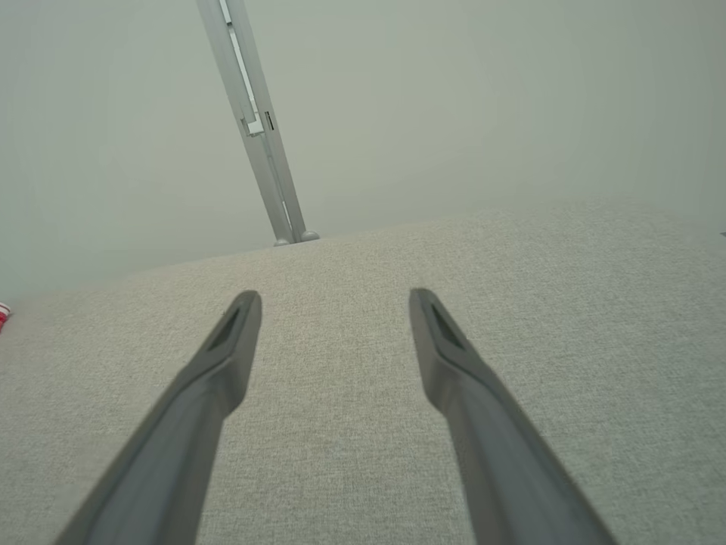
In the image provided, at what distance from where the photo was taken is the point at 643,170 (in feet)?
2.543

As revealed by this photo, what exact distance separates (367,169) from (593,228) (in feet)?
1.498

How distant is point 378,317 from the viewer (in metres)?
0.325

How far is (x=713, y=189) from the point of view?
0.795 metres

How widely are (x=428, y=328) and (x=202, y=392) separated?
0.177 feet

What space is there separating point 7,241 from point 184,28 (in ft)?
2.292

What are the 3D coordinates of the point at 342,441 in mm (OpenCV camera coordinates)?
(-12, 106, 233)

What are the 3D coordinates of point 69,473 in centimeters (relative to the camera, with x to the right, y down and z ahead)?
(-20.6, 14.2, 23.7)

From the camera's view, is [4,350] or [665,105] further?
[665,105]

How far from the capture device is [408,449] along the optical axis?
0.225 meters

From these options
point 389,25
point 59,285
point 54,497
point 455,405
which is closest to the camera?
point 455,405

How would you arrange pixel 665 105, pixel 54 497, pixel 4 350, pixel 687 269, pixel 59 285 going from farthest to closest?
pixel 59 285 → pixel 665 105 → pixel 4 350 → pixel 687 269 → pixel 54 497

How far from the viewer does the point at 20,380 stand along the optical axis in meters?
0.329

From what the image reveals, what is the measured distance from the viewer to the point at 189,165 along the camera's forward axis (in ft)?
2.440

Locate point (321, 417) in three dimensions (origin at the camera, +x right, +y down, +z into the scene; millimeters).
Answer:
(-27, 97, 249)

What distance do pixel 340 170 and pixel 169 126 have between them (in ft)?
1.164

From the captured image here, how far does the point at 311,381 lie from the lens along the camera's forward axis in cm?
27.5

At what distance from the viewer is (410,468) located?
0.710ft

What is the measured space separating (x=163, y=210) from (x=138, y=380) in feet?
1.966

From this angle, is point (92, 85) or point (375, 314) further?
point (92, 85)

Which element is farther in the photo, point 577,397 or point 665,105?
point 665,105

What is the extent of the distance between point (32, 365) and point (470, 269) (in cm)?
45.6

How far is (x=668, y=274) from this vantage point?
0.325 metres
